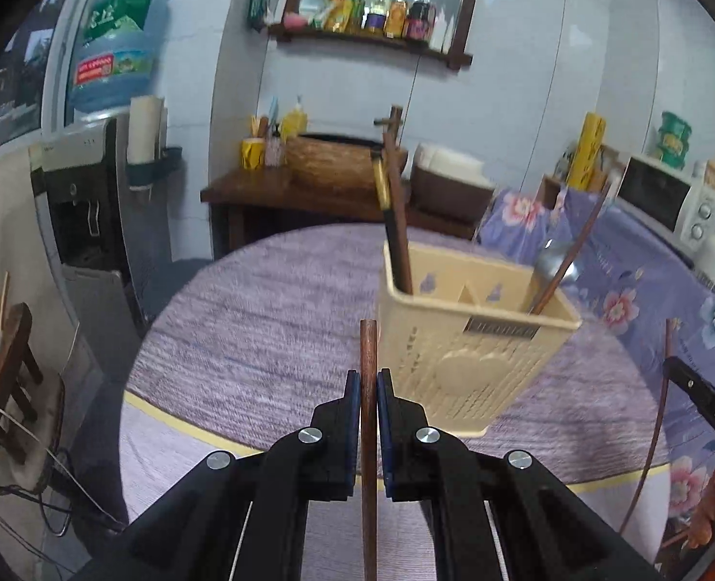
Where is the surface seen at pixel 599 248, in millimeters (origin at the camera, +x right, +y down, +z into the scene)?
(822, -154, 760)

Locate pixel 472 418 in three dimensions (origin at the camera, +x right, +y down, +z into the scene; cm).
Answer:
(10.1, 11.2, 23.0)

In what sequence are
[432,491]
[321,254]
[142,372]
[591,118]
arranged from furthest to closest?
[591,118], [321,254], [142,372], [432,491]

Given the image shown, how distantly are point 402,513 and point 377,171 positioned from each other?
0.255 m

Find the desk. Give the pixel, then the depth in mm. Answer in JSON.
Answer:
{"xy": [272, 317], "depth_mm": 347}

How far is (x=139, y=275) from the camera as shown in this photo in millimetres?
703

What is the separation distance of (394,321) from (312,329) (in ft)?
0.641

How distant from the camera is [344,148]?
70.2cm

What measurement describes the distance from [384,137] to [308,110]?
1031 mm

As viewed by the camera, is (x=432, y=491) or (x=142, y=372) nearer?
(x=432, y=491)

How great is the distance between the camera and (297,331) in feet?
1.102

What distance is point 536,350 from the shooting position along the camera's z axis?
175mm

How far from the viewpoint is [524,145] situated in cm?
104.0

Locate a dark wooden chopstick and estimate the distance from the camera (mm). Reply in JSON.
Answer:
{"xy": [368, 414], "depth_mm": 113}

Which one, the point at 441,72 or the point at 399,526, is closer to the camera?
the point at 399,526

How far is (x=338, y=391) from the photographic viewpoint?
0.912 feet

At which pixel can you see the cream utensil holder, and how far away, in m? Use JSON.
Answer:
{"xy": [465, 356], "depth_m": 0.177}

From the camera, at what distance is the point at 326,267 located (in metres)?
0.460

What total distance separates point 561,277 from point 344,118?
3.532ft

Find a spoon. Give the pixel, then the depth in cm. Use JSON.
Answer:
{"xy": [555, 264], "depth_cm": 20.2}

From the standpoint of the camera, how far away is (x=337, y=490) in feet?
0.210
